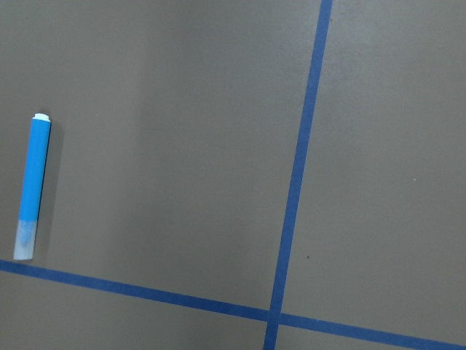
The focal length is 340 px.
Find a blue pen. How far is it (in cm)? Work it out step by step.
Position in the image: (28, 216)
Endpoints: (22, 259), (42, 113)
Size in the image = sqrt((42 - 22)^2 + (259 - 113)^2) = 147 px
Actual size ≈ 13.4 cm
Distance = focal length * actual size / size in the image = 340 * 13.4 / 147 = 31.0 cm
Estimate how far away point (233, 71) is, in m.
0.31
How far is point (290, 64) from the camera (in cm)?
30.5
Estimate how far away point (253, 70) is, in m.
0.31
